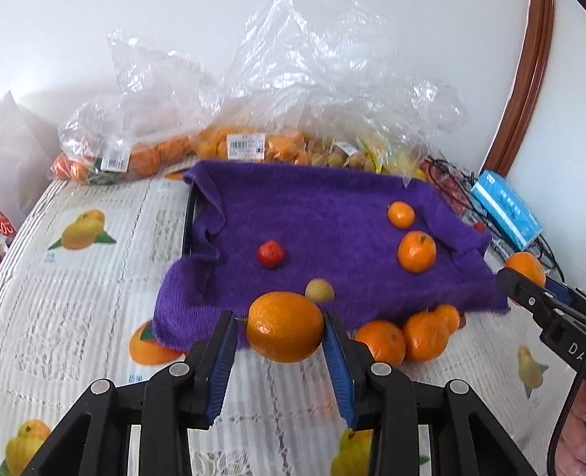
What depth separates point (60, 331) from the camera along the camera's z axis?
0.149m

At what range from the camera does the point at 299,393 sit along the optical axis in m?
0.167

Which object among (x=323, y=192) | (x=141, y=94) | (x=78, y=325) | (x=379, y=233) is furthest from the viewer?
(x=323, y=192)

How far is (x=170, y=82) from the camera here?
8.96 inches

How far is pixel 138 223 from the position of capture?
0.255 meters

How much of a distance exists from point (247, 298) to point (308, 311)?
0.381 ft

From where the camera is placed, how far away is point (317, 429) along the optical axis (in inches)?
5.84

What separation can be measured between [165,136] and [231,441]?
0.939 feet

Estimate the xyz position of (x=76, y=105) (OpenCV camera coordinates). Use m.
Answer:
(-0.397, -0.254, 0.334)

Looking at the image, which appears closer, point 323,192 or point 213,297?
point 213,297

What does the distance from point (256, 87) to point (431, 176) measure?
0.321 meters

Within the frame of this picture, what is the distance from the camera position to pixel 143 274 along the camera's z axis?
212mm

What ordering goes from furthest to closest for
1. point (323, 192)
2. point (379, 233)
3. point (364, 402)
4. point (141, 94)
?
point (323, 192), point (379, 233), point (141, 94), point (364, 402)

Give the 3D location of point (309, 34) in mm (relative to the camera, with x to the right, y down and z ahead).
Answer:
(18, -183, 192)

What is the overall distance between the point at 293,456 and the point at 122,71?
0.392 meters

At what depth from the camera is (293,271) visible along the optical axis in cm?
24.5

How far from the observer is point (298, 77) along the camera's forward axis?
0.208 meters

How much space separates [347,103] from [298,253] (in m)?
0.211

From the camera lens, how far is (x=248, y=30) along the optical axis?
230 millimetres

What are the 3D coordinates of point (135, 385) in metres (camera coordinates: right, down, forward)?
(-0.050, 0.047, 0.066)

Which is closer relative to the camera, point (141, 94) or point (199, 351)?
point (199, 351)

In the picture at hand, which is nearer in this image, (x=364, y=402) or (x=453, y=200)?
(x=364, y=402)

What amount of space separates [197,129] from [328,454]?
0.297 m
